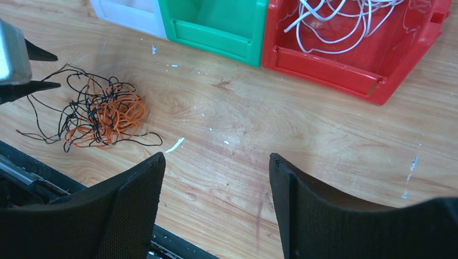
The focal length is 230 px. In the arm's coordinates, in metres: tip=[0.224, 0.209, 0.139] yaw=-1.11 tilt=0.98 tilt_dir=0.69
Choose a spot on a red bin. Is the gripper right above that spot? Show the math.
Red bin: pixel (368, 80)
Going straight down, the gripper lands at: (257, 152)
Gap right in the image: about 0.106 m
Gap up in the image: about 0.063 m
Image right, in the arm's axes = (cos(yaw), sin(yaw)) = (cos(-1.11), sin(-1.11)) = (0.445, -0.896)
Image up, in the arm's axes = (-sin(yaw), cos(yaw)) = (0.896, 0.445)
Move = gap right * image right + gap up * image up = 0.106 * (0.445, -0.896) + 0.063 * (0.896, 0.445) = (0.104, -0.067) m
New position = tip + move = (0.224, 0.209) + (0.104, -0.067) = (0.328, 0.142) m
Length of the move = sqrt(0.104^2 + (-0.067)^2) = 0.124 m
Lined up (within 0.02 m)? 0.124 >= 0.02, so no
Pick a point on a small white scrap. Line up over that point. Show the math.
Small white scrap: pixel (180, 140)
Going straight down, the gripper lands at: (257, 152)
Gap right in the image: about -0.102 m
Gap up in the image: about 0.015 m
Image right, in the arm's axes = (cos(yaw), sin(yaw)) = (cos(-1.11), sin(-1.11)) = (0.445, -0.896)
Image up, in the arm's axes = (-sin(yaw), cos(yaw)) = (0.896, 0.445)
Move = gap right * image right + gap up * image up = -0.102 * (0.445, -0.896) + 0.015 * (0.896, 0.445) = (-0.032, 0.098) m
New position = tip + move = (0.224, 0.209) + (-0.032, 0.098) = (0.192, 0.307) m
Length of the move = sqrt((-0.032)^2 + 0.098^2) = 0.103 m
Lined up to begin with (within 0.02 m)? 0.103 >= 0.02, so no
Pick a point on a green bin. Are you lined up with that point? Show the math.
Green bin: pixel (194, 25)
Going straight down, the gripper lands at: (257, 152)
Gap right in the image: about -0.058 m
Gap up in the image: about 0.139 m
Image right, in the arm's axes = (cos(yaw), sin(yaw)) = (cos(-1.11), sin(-1.11)) = (0.445, -0.896)
Image up, in the arm's axes = (-sin(yaw), cos(yaw)) = (0.896, 0.445)
Move = gap right * image right + gap up * image up = -0.058 * (0.445, -0.896) + 0.139 * (0.896, 0.445) = (0.099, 0.114) m
New position = tip + move = (0.224, 0.209) + (0.099, 0.114) = (0.323, 0.323) m
Length of the move = sqrt(0.099^2 + 0.114^2) = 0.151 m
Lined up (within 0.02 m)? 0.151 >= 0.02, so no
